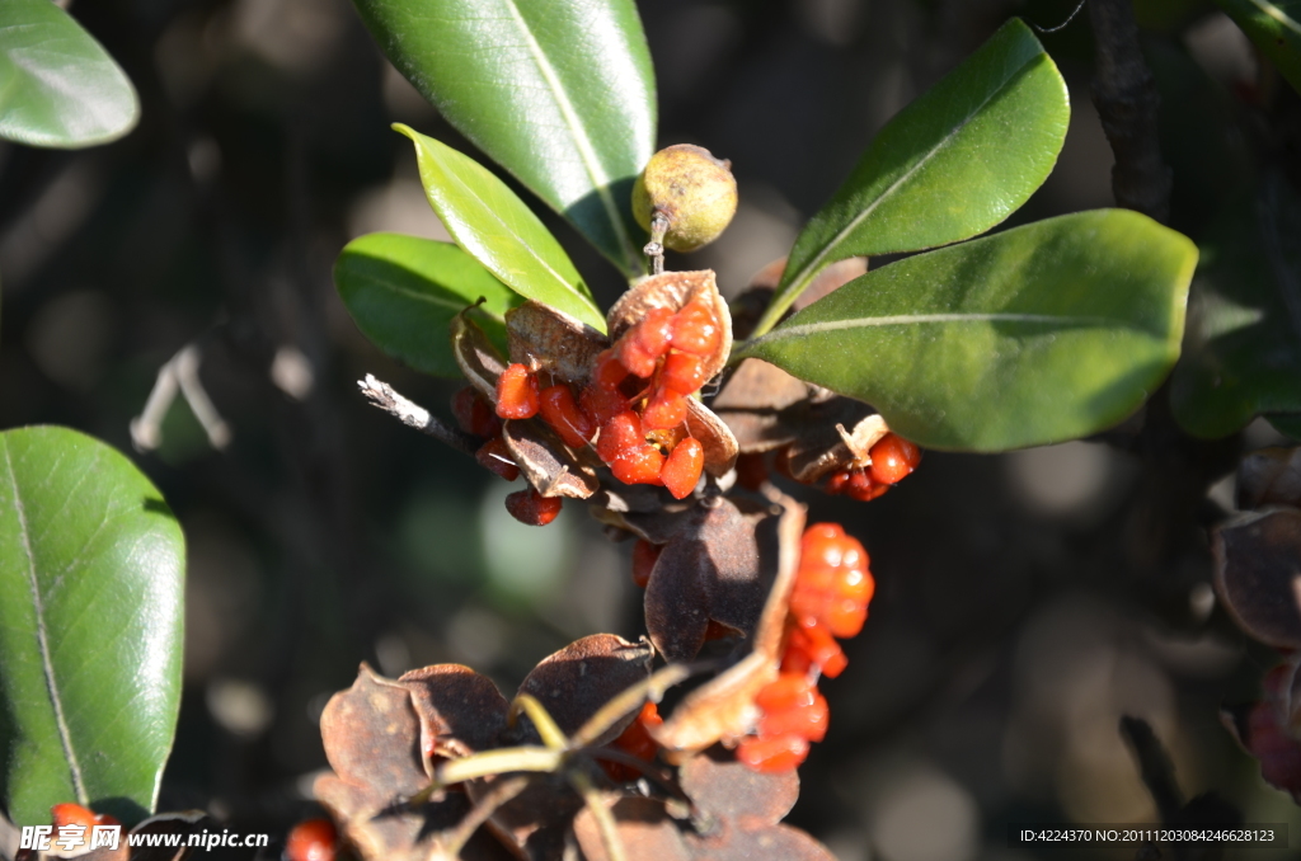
how wide would u say the green leaf located at (1004,330) is
Answer in a sentence.
=> The real width of the green leaf located at (1004,330) is roughly 21 millimetres.
How long is the cluster of red seeds located at (809,648) in actual size? Answer in a sentence.
=> Taking its longest dimension, the cluster of red seeds located at (809,648) measures about 25 millimetres.
Not the length, the width: how wide is the round yellow seed capsule? Answer in a sentence.
=> In reality, the round yellow seed capsule is 12 millimetres wide.
